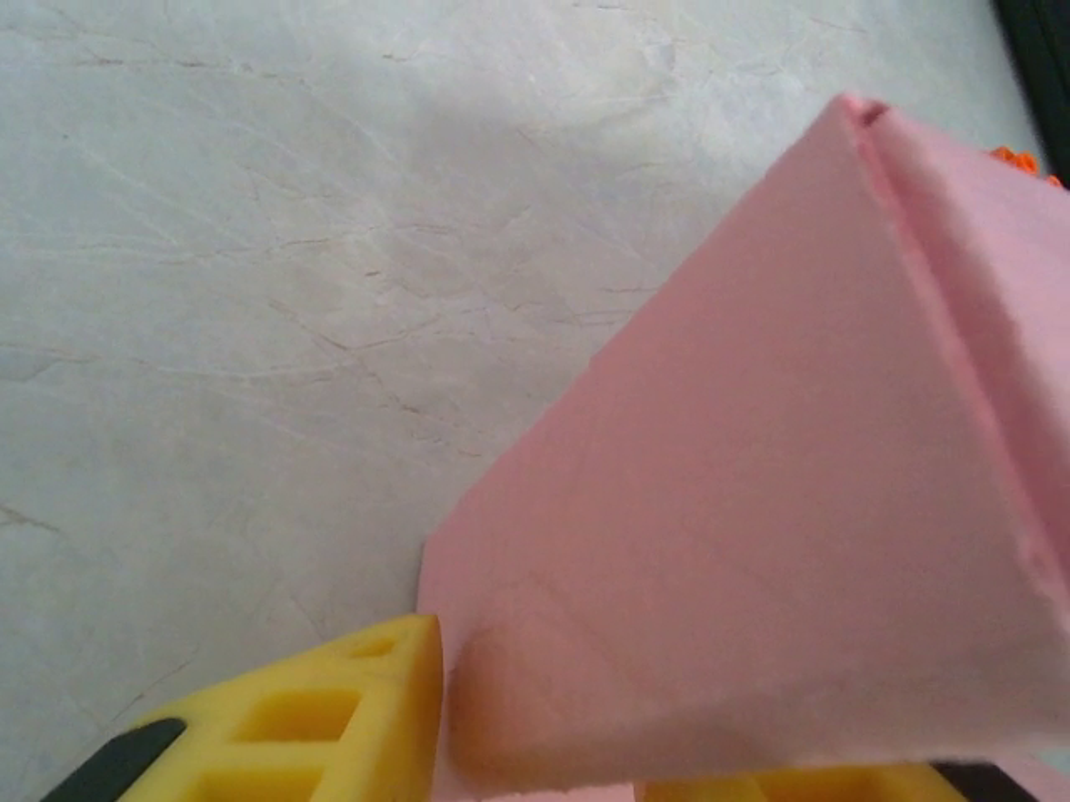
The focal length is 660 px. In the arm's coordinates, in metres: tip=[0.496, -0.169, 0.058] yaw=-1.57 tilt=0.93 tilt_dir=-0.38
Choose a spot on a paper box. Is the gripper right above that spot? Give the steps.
Paper box: at (753, 502)
Going straight down, the gripper lands at: (530, 651)
Offset right in the picture ~ -0.008 m, ignoring height (the point only appears right of the landing spot because of the viewpoint)
Offset up in the picture ~ 0.010 m
Picture right, in the arm's axes = (cos(yaw), sin(yaw)) = (cos(-1.57), sin(-1.57)) = (0.001, -1.000)
Picture up, in the arm's axes = (-sin(yaw), cos(yaw)) = (1.000, 0.001)
Move = offset right * picture right + offset up * picture up = -0.008 * (0.001, -1.000) + 0.010 * (1.000, 0.001) = (0.010, 0.008) m
New position = tip + move = (0.496, -0.169) + (0.010, 0.008) = (0.506, -0.161) m
Distance to move = sqrt(0.010**2 + 0.008**2) = 0.013 m
Lined up (within 0.02 m)? 0.013 < 0.02, so yes
